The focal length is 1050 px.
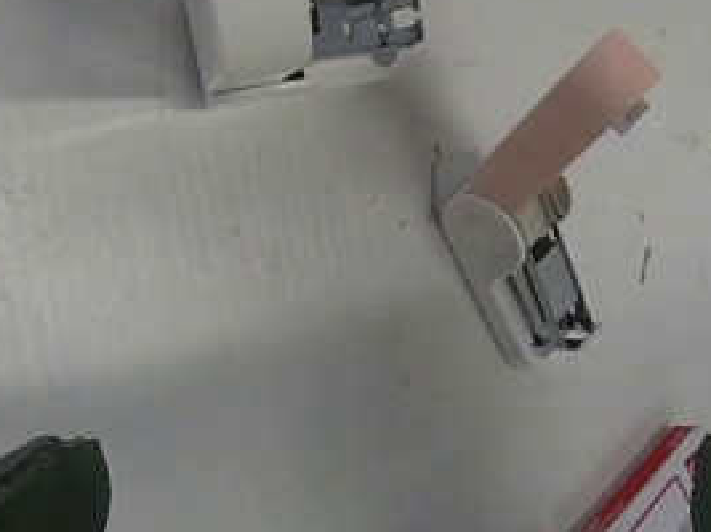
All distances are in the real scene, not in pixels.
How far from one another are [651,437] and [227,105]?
7.53 inches

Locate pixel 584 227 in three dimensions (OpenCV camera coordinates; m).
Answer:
(0.072, -0.012, 0.326)

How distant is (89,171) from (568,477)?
0.178 metres

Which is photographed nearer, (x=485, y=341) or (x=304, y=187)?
(x=304, y=187)

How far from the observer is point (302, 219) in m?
0.257

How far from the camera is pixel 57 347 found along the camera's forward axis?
21.6cm

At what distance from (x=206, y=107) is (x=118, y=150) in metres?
0.025

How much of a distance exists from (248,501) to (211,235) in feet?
0.208

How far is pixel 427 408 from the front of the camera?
0.928 ft

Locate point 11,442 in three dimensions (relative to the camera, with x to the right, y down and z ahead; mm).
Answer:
(-69, 36, 210)

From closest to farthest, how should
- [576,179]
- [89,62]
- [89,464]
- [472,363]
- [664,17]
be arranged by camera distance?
[89,464] → [89,62] → [472,363] → [576,179] → [664,17]

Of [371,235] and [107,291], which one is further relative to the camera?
[371,235]

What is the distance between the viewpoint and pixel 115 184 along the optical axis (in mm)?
225

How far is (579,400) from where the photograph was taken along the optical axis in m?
0.324

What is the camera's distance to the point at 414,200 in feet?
0.919

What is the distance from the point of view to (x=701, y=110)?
1.208ft

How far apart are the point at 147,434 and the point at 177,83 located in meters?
0.078

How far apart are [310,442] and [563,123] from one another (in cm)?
9.8

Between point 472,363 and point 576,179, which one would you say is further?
point 576,179

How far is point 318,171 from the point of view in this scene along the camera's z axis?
0.260 metres

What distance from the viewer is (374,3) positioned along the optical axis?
0.247m

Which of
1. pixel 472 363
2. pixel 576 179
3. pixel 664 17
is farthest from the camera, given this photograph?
pixel 664 17

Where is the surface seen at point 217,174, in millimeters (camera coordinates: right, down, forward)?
(-31, -21, 241)
